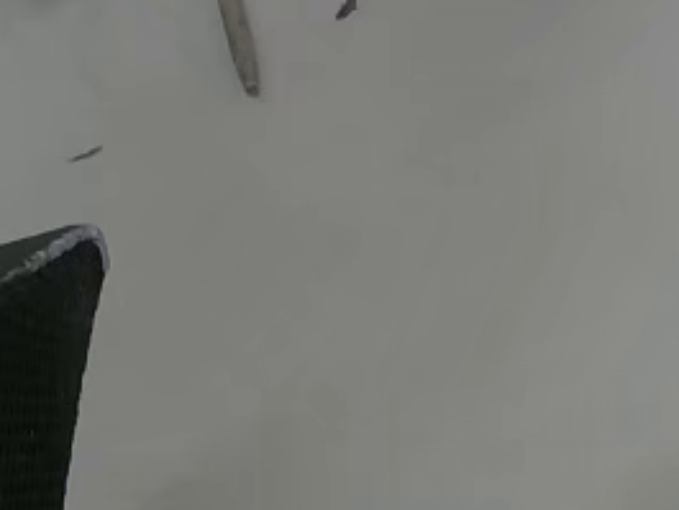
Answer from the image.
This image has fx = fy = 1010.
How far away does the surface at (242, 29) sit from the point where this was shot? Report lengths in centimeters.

20.5 centimetres

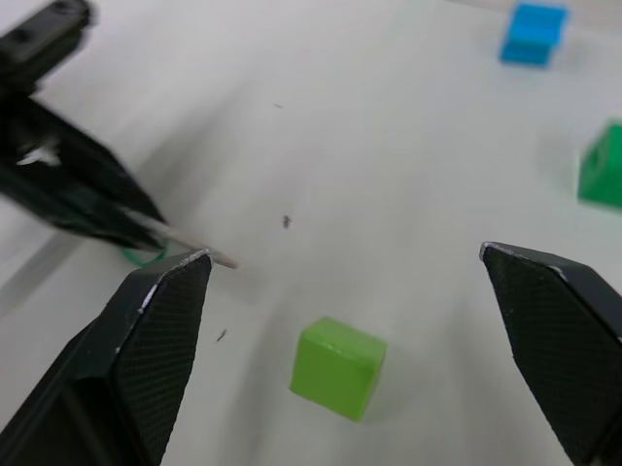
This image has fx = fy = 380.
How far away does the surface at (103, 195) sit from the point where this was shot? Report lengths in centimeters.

14.7 centimetres

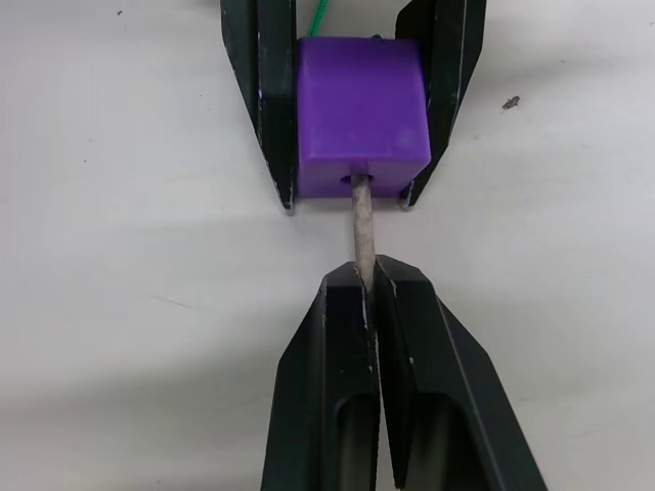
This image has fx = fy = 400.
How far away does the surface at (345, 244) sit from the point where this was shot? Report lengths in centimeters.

10.6 centimetres

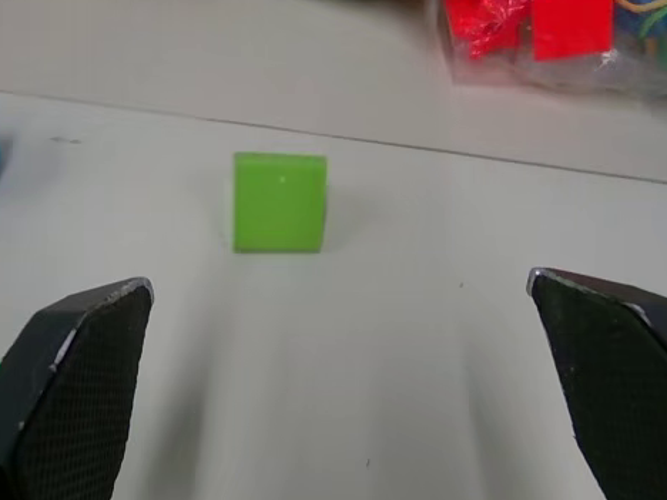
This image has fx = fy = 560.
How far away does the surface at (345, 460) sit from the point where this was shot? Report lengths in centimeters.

14.8 centimetres

